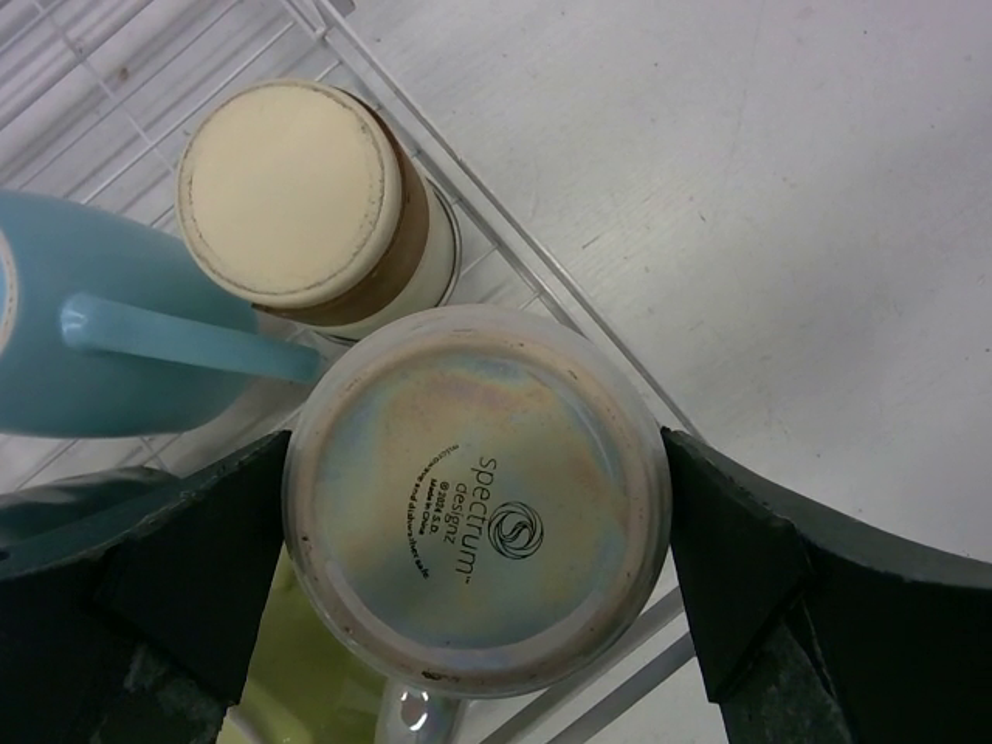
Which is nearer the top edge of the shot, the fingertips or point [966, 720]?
the fingertips

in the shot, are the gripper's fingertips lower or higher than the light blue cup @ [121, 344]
lower

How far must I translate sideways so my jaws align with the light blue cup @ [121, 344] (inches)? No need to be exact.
left: 4 in

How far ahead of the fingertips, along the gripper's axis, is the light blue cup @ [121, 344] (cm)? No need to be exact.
approx. 4 cm

